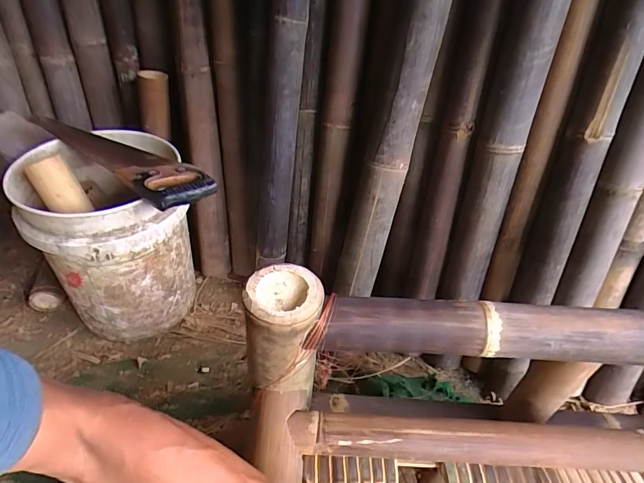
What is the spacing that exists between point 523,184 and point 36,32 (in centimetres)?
106.9

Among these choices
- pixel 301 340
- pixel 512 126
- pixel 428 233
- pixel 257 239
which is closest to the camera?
pixel 301 340

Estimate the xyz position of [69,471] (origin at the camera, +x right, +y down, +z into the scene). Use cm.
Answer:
(-18.8, 17.1, 30.2)

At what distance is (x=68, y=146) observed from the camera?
80.7cm

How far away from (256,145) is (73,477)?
64.7 cm

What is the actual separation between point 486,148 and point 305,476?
1.866 feet

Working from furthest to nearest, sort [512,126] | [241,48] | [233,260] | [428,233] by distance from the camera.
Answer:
[233,260]
[428,233]
[241,48]
[512,126]

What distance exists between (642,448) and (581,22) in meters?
0.60

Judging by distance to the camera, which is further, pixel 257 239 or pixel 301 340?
pixel 257 239

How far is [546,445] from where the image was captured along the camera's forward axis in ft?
1.56

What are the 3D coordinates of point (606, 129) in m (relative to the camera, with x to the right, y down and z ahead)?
(0.449, -0.176, 0.641)

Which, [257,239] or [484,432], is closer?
[484,432]

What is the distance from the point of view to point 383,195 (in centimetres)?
72.5

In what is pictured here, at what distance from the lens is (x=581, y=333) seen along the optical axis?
0.43 meters

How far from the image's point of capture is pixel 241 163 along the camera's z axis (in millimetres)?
885

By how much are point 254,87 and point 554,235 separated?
1.980 feet

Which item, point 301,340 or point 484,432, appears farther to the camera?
point 484,432

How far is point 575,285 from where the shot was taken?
2.473 ft

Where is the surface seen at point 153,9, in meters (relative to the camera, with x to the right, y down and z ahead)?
(-0.336, -0.463, 0.810)

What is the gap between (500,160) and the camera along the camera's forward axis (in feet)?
2.27

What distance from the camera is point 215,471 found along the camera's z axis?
0.32 m

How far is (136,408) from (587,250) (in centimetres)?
73.7

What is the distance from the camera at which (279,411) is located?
47.1 centimetres
